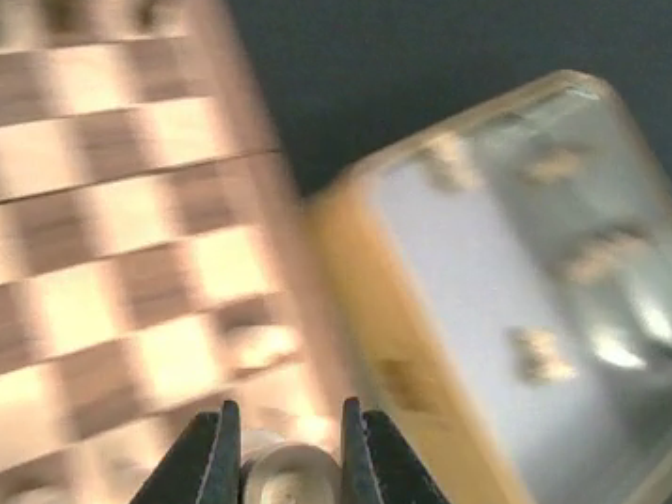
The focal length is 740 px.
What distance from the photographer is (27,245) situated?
10.02 inches

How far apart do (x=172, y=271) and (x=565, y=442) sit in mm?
225

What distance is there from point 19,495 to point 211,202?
12.6cm

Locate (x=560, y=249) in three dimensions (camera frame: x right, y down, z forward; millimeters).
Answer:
(125, -2, 423)

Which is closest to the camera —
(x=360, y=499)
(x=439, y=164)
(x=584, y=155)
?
(x=360, y=499)

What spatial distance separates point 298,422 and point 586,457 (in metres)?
0.178

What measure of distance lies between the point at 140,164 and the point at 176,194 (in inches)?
0.72

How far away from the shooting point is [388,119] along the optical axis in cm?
39.0

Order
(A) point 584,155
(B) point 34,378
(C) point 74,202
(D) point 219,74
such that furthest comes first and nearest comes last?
(A) point 584,155
(D) point 219,74
(C) point 74,202
(B) point 34,378

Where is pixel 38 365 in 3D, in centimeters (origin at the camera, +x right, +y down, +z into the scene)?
(-10.1, 3.9, 24.7)

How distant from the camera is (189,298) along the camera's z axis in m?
0.281

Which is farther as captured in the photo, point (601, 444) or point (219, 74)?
point (601, 444)

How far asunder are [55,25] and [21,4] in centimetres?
1.5

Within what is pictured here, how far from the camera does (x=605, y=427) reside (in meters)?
0.403

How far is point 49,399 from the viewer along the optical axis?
0.808 feet

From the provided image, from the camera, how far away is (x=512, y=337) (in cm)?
38.8

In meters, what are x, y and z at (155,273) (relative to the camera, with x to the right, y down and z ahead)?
(-0.068, 0.008, 0.276)

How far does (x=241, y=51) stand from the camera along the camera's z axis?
354 mm

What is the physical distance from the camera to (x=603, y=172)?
414 mm

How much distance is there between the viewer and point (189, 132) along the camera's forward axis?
0.299 meters

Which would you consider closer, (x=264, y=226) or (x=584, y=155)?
(x=264, y=226)

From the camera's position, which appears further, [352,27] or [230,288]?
[352,27]
